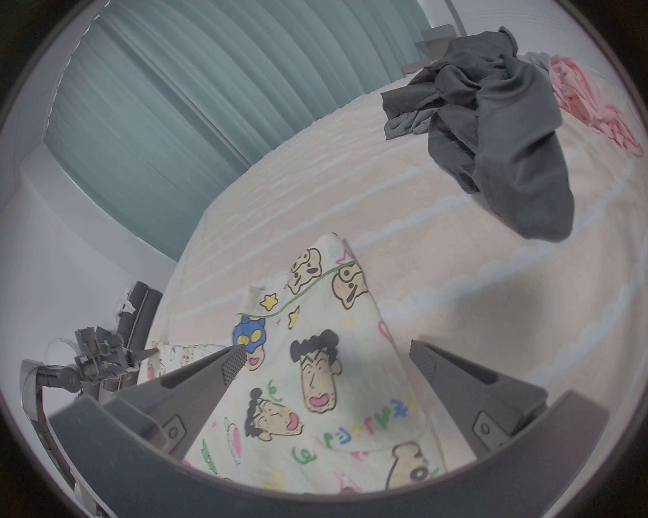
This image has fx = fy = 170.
[request] For this image, determine the depth of the spot at pixel (219, 169).
A. 45.5 inches
B. 28.6 inches
[reply] A
[request] Which is closer: the spot at pixel (318, 134), the spot at pixel (172, 246)?
A. the spot at pixel (172, 246)
B. the spot at pixel (318, 134)
[reply] B
[request] From the spot at pixel (406, 269), how far is the spot at pixel (172, 246)?
A. 97.0 inches
B. 169.8 inches
C. 55.4 inches
D. 297.0 inches
[reply] A
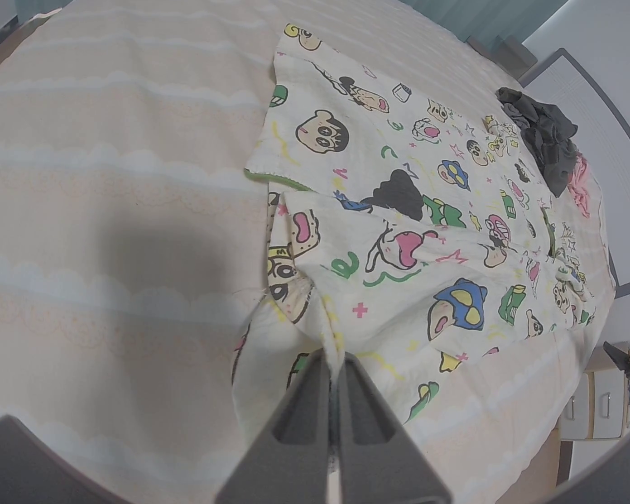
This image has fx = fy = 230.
[request] For this image, determine the depth of the spot at pixel (199, 278).
A. 20.6 inches
B. 4.5 inches
C. 12.4 inches
D. 7.4 inches
[reply] B
[request] Which is closer: the spot at pixel (544, 196), the spot at pixel (512, 292)?
A. the spot at pixel (512, 292)
B. the spot at pixel (544, 196)
[reply] A
[request] From the spot at pixel (187, 60), how far is the spot at pixel (544, 196)?
A. 23.8 inches
B. 38.6 inches
[reply] A
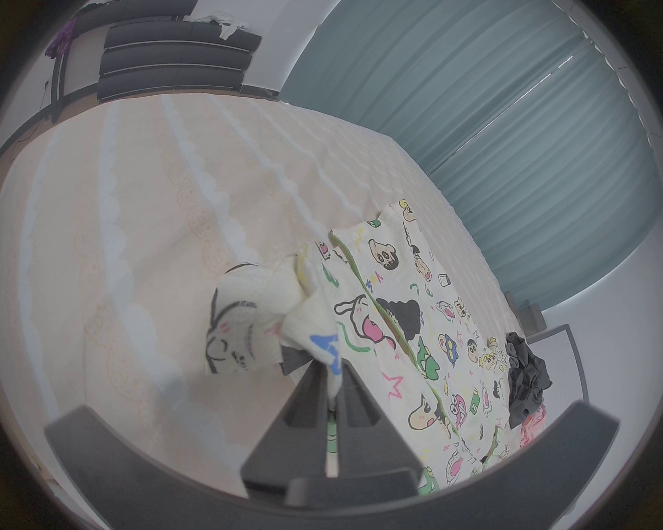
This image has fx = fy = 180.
[request] For this image, determine the depth of the spot at pixel (396, 215).
A. 14.9 inches
B. 9.5 inches
[reply] B
[request] Which is closer: the spot at pixel (418, 132), the spot at pixel (378, 340)?
A. the spot at pixel (418, 132)
B. the spot at pixel (378, 340)
[reply] B
[request] From the spot at pixel (335, 184), how far is the spot at pixel (209, 196)?
A. 6.4 inches
B. 13.2 inches
C. 4.5 inches
D. 9.2 inches
[reply] A
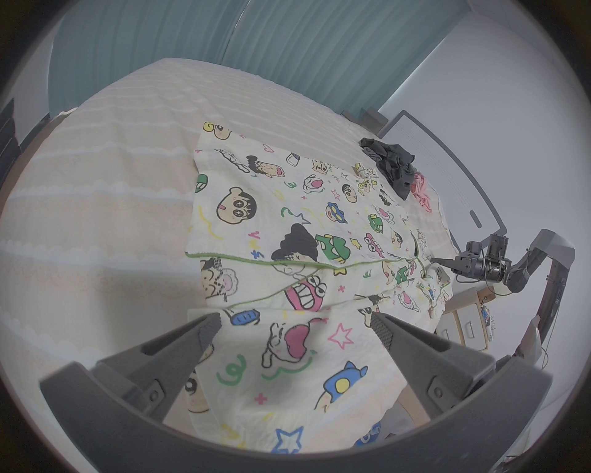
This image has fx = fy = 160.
[request] For this image, determine the depth of the spot at pixel (360, 121).
A. 41.3 inches
B. 17.9 inches
C. 27.2 inches
D. 62.8 inches
[reply] D
[request] Which is closer: the spot at pixel (332, 170), the spot at pixel (440, 209)?
A. the spot at pixel (440, 209)
B. the spot at pixel (332, 170)
[reply] B
[request] From the spot at pixel (172, 315), how far is the spot at pixel (440, 209)?
A. 60.3 inches
B. 23.8 inches
C. 37.8 inches
D. 14.9 inches
[reply] A
